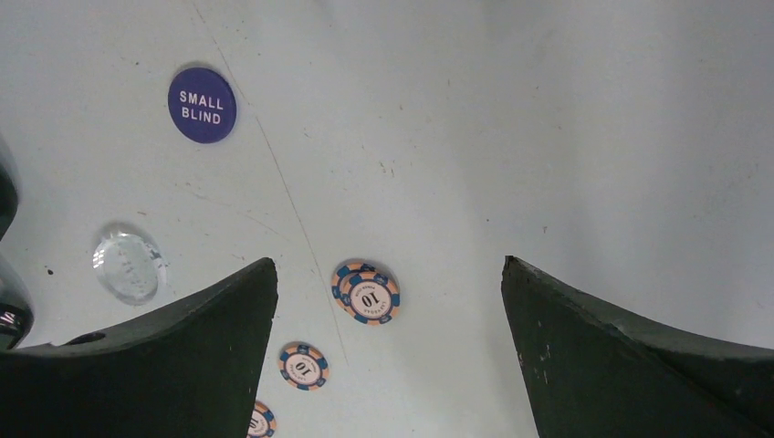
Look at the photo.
How big is the gap between the gripper tips and the blue disc @ [200, 99] (cm)? Digits only. Answer: 18.5
